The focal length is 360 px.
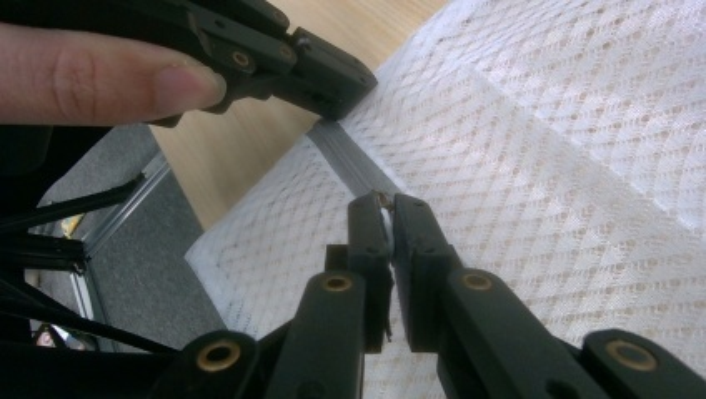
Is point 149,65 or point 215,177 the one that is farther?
point 215,177

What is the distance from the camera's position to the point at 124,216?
3.762 feet

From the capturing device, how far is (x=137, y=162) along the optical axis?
3.920ft

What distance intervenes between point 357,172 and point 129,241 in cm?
119.3

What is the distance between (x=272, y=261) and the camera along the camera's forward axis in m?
0.162

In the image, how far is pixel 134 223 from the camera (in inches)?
44.41

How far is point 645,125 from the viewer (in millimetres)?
121

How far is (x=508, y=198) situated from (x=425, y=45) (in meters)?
0.079

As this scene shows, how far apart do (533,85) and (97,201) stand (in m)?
1.269

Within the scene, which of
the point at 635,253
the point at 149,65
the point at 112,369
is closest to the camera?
the point at 149,65

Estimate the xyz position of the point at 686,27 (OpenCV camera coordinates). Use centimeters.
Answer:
(10.9, -5.6, 11.8)

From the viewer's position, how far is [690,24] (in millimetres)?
118

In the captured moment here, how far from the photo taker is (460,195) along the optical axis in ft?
0.463

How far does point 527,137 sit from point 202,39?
115mm

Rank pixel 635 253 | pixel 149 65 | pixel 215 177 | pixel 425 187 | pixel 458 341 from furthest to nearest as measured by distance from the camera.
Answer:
pixel 215 177 > pixel 425 187 > pixel 635 253 > pixel 149 65 > pixel 458 341

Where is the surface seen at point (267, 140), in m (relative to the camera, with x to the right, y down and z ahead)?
(-0.045, -0.031, 0.190)

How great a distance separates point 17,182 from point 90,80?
4.303 feet

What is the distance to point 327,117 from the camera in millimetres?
167

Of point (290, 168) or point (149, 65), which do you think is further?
point (290, 168)

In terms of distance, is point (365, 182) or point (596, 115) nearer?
point (596, 115)

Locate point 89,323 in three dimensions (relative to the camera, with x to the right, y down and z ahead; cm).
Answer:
(-24.4, 11.5, 33.2)

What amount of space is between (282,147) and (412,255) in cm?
12.6

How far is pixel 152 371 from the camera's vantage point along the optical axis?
304 mm
